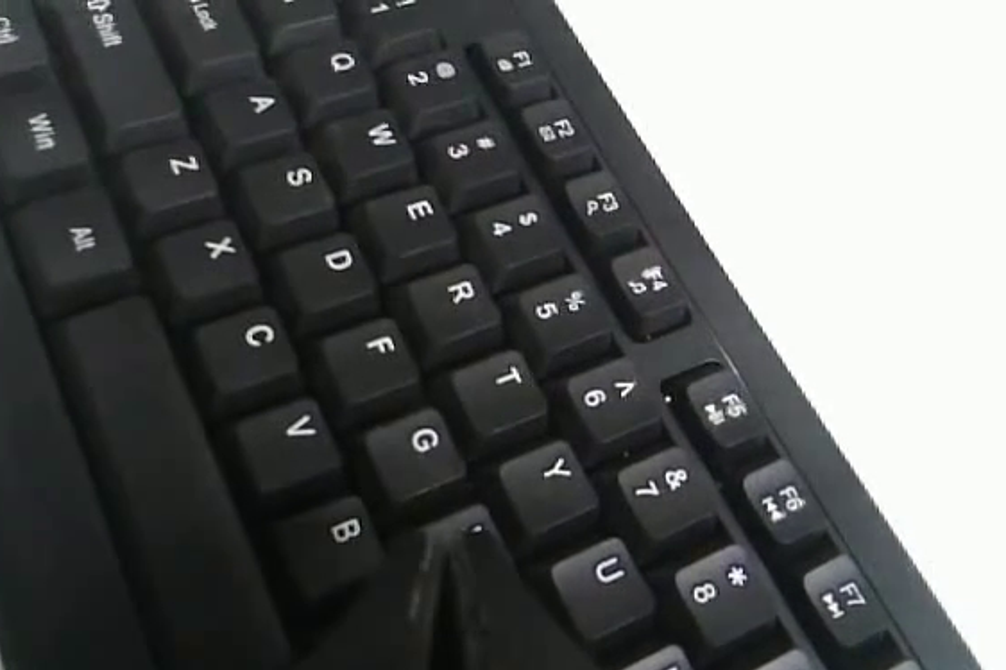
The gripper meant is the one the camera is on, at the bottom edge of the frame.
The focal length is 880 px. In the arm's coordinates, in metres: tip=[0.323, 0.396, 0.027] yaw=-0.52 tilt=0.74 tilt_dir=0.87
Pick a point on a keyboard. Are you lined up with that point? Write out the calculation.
Keyboard: at (287, 285)
Spot straight below the gripper: (419, 653)
Error right in the image ≈ -0.025 m
Error up in the image ≈ 0.063 m
Image right, in the arm's axes = (cos(yaw), sin(yaw)) = (cos(-0.52), sin(-0.52)) = (0.868, -0.497)
Image up, in the arm's axes = (-sin(yaw), cos(yaw)) = (0.497, 0.868)
Move = error right × image right + error up × image up = -0.025 × (0.868, -0.497) + 0.063 × (0.497, 0.868) = (0.010, 0.067) m
Goal = tip + move = (0.323, 0.396) + (0.010, 0.067) = (0.333, 0.463) m
Distance to move = √(0.010² + 0.067²) = 0.068 m
Lined up (within 0.02 m)? 0.068 ≥ 0.02, so no
